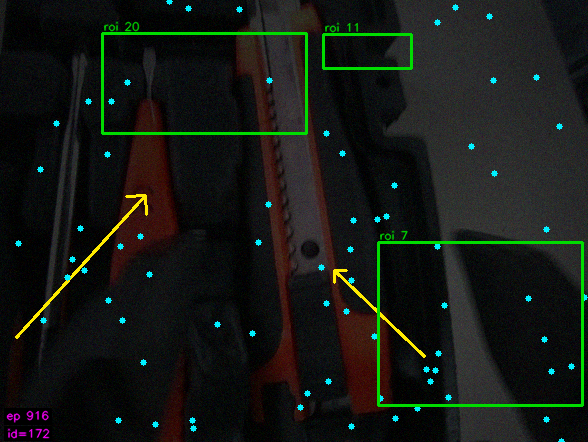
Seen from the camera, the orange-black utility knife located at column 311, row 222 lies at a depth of 11.1 cm.
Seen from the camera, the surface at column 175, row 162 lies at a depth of 11.0 cm.
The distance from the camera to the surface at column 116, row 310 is 6.7 cm.
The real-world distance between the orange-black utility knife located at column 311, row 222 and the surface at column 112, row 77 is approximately 6.9 cm.
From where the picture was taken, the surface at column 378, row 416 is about 10.2 cm away.
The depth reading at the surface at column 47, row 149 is 10.7 cm.
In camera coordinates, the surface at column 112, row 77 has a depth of 11.2 cm.
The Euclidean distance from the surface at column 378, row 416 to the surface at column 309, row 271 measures 4.1 cm.
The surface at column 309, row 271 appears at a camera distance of 10.8 cm.
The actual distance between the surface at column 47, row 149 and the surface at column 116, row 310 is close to 6.3 cm.
